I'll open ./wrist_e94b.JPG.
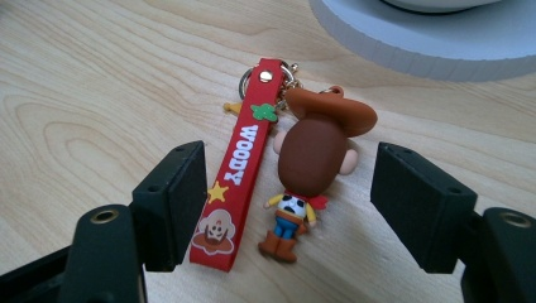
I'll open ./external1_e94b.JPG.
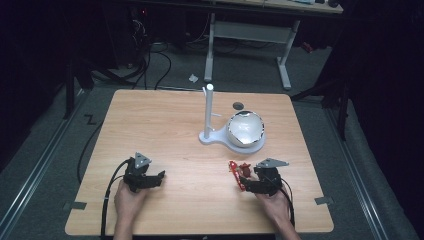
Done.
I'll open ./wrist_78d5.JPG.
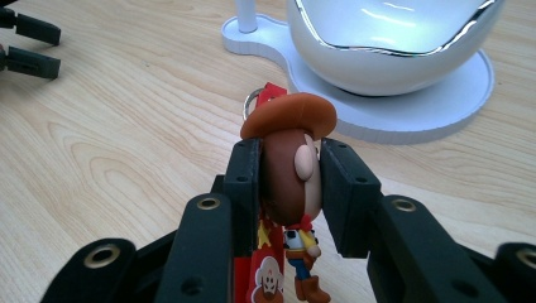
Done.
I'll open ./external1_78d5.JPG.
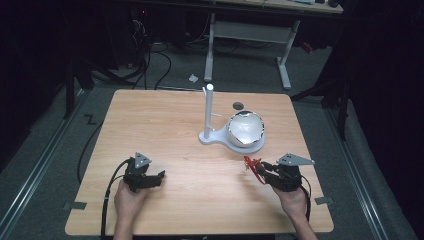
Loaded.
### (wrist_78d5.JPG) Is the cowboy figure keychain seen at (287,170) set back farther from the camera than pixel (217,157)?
no

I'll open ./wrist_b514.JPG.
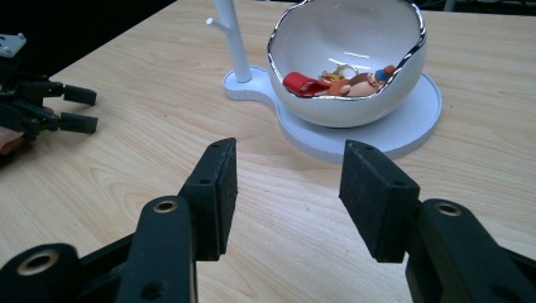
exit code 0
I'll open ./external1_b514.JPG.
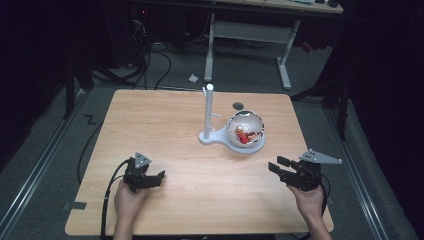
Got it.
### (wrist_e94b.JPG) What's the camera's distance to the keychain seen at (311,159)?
That's 10.7 cm.

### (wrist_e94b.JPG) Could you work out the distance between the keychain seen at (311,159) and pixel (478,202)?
7.6 cm

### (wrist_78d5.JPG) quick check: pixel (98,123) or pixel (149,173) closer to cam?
Going with pixel (149,173).

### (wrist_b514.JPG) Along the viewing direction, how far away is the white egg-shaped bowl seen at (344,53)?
About 30.1 cm from the camera.

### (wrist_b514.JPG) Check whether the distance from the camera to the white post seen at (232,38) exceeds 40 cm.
no

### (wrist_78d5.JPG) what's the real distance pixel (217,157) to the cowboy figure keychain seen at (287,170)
approx 12.6 cm

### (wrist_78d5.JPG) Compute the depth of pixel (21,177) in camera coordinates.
I'd say 21.9 cm.

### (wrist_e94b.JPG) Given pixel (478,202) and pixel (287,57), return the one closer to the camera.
Pixel (478,202) sits closer.

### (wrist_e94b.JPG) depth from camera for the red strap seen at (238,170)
It's roughly 12.2 cm from the lens.

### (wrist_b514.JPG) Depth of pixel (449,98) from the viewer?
28.7 cm or so.

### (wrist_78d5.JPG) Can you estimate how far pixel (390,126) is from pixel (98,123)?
24.7 cm or so.

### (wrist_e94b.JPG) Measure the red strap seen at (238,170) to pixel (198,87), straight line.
6.7 cm or so.

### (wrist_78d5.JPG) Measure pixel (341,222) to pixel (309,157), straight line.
Roughly 2.6 cm.

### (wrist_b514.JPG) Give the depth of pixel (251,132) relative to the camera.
Roughly 31.2 cm.

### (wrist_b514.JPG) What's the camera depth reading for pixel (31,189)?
Estimated at 31.8 cm.

